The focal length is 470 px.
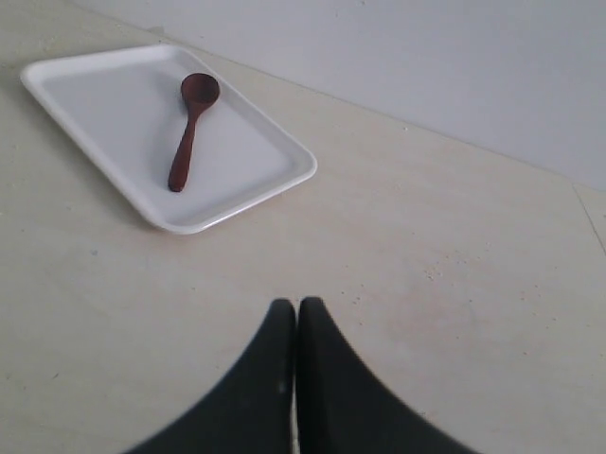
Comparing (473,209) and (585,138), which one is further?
(585,138)

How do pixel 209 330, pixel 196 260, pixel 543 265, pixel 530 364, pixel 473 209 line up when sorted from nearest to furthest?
pixel 209 330
pixel 196 260
pixel 530 364
pixel 543 265
pixel 473 209

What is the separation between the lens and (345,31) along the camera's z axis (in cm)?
56.2

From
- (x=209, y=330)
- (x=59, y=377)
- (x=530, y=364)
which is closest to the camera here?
(x=59, y=377)

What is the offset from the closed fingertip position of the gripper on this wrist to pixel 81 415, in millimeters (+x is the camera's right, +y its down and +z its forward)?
(-123, 85, 145)

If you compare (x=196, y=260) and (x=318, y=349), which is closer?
(x=318, y=349)

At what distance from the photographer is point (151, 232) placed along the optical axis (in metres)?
0.372

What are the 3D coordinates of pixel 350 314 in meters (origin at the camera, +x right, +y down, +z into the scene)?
(0.039, 0.085, 0.372)

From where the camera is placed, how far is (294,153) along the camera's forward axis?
1.632 ft

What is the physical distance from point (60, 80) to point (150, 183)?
16.6 cm

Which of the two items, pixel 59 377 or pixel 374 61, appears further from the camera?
pixel 374 61

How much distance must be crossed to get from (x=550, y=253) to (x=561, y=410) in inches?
7.78

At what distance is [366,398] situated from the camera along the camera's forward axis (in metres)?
0.076

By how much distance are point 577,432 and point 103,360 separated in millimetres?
346

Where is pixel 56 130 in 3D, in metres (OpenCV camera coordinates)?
(-0.219, -0.069, 0.421)

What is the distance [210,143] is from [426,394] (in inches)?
11.87

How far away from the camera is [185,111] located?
19.63 inches

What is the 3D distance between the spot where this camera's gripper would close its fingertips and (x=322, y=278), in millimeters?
272

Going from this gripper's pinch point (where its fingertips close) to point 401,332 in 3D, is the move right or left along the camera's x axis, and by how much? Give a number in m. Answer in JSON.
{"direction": "right", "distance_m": 0.081}

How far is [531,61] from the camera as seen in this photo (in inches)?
21.77

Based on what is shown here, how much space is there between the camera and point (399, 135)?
1.972ft

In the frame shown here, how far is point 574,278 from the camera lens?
496 mm

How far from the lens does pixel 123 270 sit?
1.114 feet

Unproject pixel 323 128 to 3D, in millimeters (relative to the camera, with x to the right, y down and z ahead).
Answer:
(26, -96, 561)

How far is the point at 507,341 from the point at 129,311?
0.308 m

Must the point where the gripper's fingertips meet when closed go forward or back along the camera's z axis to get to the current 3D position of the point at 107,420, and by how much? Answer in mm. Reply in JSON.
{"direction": "forward", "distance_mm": 147}

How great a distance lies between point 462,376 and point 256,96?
0.379m
